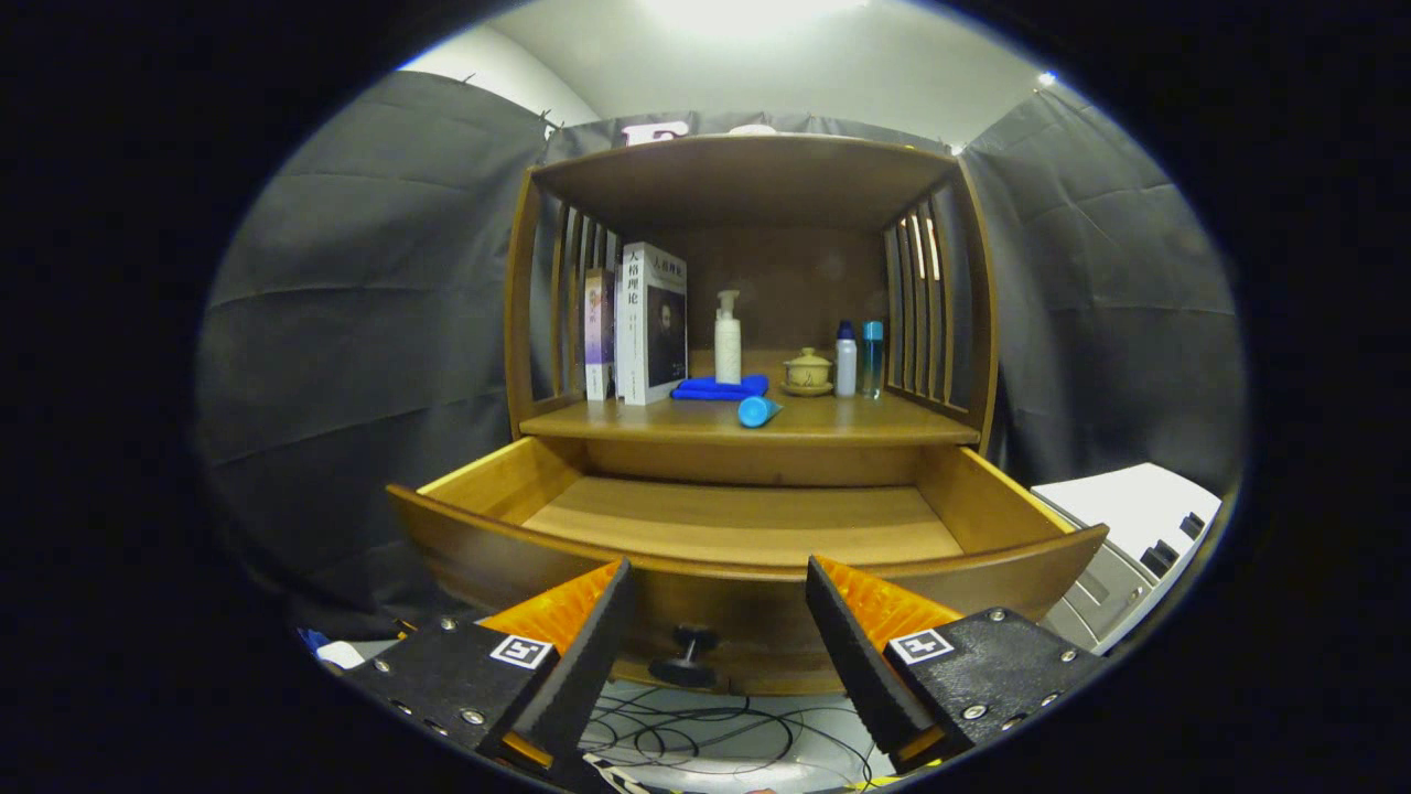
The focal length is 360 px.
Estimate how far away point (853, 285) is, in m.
0.62
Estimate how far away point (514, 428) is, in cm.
37.8
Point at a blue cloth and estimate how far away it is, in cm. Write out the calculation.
Position in the image: (698, 387)
Opposite edges: (672, 391), (767, 386)
Size in pixels = sqrt((767 - 672)^2 + (391 - 386)^2) = 95 px
Real size: about 14.6 cm
Depth = focal length * real size / size in pixels = 360 * 14.6 / 95 = 55.3 cm
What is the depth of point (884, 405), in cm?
48.8
